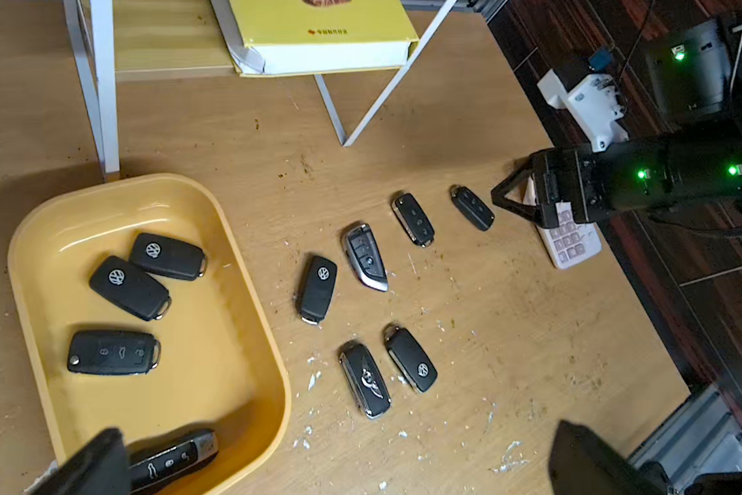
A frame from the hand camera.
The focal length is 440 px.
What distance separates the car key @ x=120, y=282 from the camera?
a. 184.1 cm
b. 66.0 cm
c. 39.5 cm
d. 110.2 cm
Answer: c
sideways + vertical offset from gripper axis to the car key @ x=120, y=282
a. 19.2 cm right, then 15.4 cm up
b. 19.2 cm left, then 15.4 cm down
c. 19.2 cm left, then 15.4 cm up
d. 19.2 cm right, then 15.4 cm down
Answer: b
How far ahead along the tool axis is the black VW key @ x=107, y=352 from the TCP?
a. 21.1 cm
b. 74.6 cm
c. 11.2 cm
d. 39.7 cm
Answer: a
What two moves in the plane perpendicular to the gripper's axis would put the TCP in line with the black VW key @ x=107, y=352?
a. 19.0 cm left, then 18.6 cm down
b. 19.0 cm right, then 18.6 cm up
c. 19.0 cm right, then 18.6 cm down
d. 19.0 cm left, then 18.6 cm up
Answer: a
